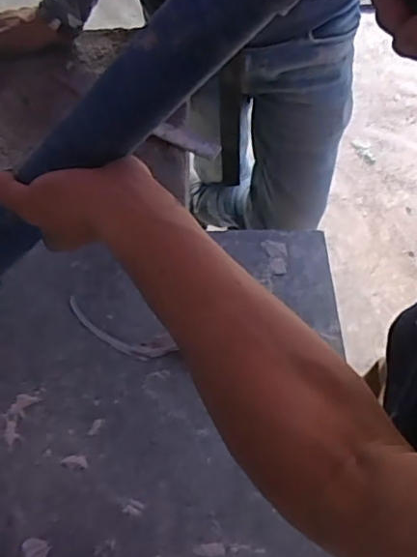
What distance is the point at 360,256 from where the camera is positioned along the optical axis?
1.524 m

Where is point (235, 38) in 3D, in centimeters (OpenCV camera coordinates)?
(1.6, -14.8, 34.2)

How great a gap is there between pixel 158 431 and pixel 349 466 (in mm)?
256

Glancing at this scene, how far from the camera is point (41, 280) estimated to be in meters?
0.574

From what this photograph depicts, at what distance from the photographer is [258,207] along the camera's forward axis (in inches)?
40.03

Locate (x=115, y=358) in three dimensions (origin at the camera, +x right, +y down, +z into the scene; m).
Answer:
(-0.093, 0.079, 0.538)

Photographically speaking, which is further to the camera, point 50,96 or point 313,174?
point 313,174

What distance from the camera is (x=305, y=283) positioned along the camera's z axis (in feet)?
1.951

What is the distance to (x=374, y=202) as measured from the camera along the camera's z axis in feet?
5.278

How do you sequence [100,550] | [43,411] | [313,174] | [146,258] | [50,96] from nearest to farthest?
1. [146,258]
2. [100,550]
3. [43,411]
4. [50,96]
5. [313,174]

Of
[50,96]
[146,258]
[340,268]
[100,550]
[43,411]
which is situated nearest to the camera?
[146,258]

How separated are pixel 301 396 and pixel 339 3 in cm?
62.0

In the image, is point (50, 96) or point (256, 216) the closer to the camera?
point (50, 96)

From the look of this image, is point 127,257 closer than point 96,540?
Yes

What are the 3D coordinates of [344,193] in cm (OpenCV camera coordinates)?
(38.4, -24.2, 161.3)

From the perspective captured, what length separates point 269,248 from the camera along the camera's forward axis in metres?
0.606

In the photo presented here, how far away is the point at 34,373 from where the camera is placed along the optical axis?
1.720ft

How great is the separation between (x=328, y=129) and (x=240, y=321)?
62.4cm

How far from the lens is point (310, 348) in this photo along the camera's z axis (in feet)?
1.091

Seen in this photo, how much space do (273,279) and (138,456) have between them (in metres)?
0.229

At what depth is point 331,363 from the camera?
1.086ft

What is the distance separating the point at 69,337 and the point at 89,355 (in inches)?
1.14

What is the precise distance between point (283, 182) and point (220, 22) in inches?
25.80
